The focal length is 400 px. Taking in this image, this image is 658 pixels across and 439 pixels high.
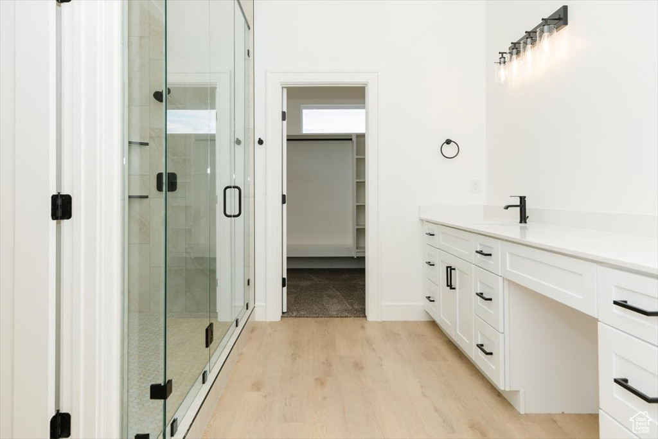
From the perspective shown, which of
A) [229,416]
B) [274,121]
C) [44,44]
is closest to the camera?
[44,44]

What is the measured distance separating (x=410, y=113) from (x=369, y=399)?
230cm

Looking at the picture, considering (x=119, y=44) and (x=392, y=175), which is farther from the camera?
(x=392, y=175)

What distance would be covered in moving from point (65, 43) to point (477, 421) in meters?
2.11

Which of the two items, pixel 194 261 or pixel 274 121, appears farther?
pixel 274 121

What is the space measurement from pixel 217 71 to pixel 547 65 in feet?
6.55

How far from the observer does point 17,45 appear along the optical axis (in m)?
1.12

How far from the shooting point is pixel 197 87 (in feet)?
5.94

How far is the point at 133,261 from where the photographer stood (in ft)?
4.17

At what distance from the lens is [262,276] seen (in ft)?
11.1

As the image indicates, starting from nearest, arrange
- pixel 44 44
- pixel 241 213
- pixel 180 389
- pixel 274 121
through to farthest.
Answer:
pixel 44 44
pixel 180 389
pixel 241 213
pixel 274 121

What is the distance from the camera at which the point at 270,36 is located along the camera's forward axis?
11.0 feet

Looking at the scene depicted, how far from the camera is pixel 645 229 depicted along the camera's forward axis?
1.72 m

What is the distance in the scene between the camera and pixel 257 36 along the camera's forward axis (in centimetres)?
336

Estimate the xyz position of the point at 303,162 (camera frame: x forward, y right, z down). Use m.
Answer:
(6.00, -0.38, -0.85)

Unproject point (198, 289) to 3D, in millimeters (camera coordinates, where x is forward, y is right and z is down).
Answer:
(1848, -605, 324)

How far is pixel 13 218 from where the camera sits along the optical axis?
1.14 metres

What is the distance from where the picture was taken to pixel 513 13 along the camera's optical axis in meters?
2.88

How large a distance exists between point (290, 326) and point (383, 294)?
0.83 meters

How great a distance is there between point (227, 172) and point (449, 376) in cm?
176

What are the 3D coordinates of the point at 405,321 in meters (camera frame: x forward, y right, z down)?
(3.37, 0.64, 0.86)

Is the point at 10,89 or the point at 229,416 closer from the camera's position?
the point at 10,89

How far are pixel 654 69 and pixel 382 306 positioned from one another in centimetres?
237
